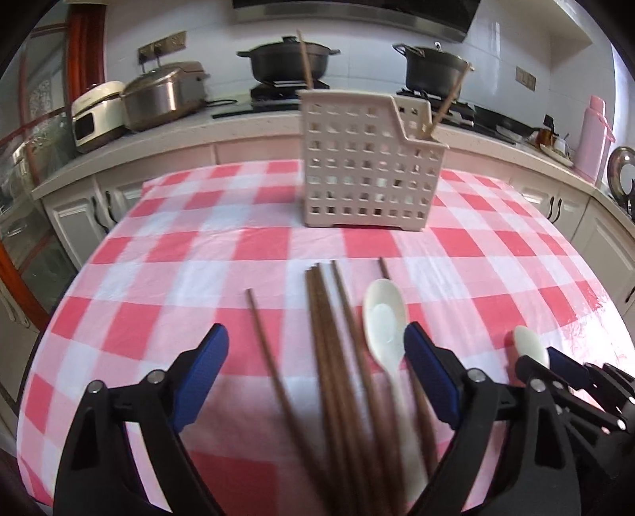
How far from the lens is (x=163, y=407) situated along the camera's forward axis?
0.056 metres

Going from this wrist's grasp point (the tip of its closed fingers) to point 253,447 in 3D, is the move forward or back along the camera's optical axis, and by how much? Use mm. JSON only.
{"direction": "back", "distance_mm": 20}

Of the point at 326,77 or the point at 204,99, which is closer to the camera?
the point at 204,99

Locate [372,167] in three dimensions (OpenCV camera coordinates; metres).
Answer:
(0.055, -0.092, 0.223)

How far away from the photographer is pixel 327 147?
0.698ft

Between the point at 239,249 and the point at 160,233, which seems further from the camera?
the point at 160,233

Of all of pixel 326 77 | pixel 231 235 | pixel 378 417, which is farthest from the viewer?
pixel 326 77

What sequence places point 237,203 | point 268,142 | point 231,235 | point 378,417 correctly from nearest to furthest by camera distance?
point 378,417
point 231,235
point 237,203
point 268,142

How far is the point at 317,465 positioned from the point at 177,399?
94 millimetres

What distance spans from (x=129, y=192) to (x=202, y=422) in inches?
24.03

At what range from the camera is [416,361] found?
0.312 feet

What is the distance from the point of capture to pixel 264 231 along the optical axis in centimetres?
27.0

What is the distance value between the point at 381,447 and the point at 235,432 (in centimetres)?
8.8

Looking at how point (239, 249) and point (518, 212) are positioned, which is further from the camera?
point (518, 212)

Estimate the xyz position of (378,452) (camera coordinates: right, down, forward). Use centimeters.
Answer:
(3.6, 11.1, 10.7)

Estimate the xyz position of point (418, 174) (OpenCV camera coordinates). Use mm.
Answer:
(103, -89, 223)

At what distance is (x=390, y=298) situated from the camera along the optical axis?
0.562 feet

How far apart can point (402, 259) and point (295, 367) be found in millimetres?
148

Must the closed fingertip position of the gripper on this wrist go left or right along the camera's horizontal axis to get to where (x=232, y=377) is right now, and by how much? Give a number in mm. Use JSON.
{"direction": "left", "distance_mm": 57}

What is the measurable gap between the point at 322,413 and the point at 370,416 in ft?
0.095

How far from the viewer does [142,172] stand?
44.2cm

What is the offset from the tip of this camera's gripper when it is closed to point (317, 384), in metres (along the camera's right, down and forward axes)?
(0.001, 0.045, 0.013)

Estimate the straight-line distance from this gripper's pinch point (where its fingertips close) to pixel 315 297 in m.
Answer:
0.066

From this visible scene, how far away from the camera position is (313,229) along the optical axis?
0.896ft

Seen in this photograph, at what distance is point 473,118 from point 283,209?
2.301 feet

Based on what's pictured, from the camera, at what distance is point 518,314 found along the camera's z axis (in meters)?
0.176

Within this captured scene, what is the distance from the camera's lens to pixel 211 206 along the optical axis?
12.58 inches
